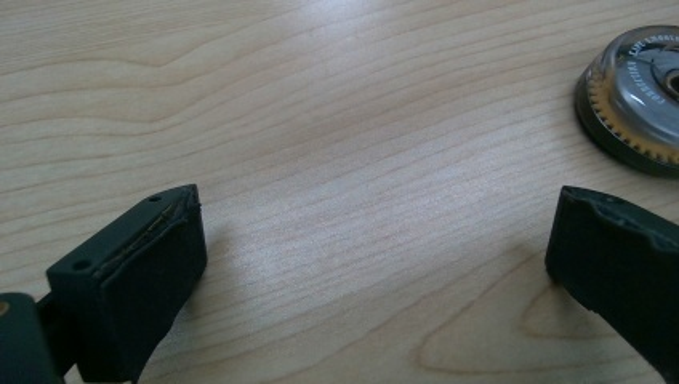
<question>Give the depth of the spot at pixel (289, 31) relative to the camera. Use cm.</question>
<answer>The depth is 13 cm.</answer>
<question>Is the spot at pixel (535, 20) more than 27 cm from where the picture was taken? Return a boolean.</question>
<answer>false</answer>
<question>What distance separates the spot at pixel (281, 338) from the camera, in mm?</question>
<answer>I'd say 88 mm.</answer>
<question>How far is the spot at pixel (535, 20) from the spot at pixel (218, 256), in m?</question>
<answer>About 0.14 m, straight-line.</answer>
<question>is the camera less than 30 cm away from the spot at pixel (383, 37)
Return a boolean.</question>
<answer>true</answer>
